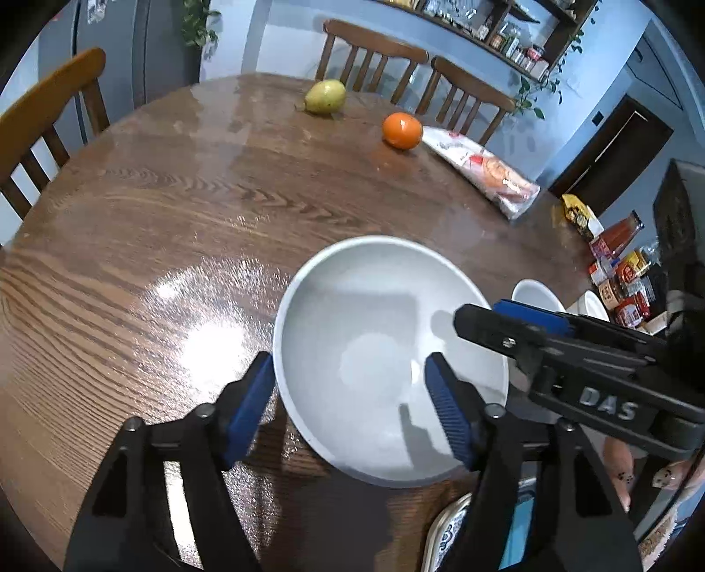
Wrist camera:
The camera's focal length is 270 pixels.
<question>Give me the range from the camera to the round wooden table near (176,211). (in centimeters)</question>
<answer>19.3 cm</answer>
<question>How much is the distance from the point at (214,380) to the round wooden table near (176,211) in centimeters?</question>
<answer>15.0 cm</answer>
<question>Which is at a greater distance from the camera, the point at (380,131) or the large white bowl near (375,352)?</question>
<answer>the point at (380,131)</answer>
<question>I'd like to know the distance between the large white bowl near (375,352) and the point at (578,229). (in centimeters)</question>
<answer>70.7 cm</answer>
